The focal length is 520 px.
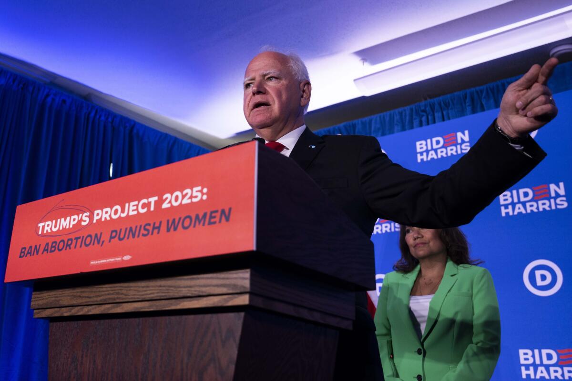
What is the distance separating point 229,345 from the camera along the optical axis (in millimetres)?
720

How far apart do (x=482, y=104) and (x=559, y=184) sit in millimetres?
1253

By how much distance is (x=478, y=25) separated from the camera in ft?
12.8

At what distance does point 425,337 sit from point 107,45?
3.20 metres

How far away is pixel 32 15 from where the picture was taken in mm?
3771

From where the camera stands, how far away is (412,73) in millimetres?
4113

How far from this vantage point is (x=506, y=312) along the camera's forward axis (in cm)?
334

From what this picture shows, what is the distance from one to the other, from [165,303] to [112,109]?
4743mm

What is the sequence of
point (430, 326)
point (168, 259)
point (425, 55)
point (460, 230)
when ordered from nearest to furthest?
point (168, 259) < point (430, 326) < point (460, 230) < point (425, 55)

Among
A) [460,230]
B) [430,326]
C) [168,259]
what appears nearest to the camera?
[168,259]

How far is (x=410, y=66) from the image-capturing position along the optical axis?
405 cm

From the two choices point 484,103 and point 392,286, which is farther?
point 484,103

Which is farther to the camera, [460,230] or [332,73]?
[332,73]

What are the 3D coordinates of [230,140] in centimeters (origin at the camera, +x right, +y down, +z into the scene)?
(-63, -56, 589)

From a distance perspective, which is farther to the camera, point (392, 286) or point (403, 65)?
point (403, 65)

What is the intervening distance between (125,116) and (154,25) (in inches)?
56.7

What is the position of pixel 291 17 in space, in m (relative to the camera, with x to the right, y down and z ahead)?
(0.04, -1.25, 3.76)

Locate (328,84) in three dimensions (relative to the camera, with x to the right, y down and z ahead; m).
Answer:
(0.38, -0.95, 4.68)

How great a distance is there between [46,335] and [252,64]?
3.29 metres

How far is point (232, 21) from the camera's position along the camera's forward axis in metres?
3.83

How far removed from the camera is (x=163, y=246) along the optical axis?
746mm

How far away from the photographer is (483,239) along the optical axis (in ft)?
11.7

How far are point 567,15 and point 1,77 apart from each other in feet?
13.8
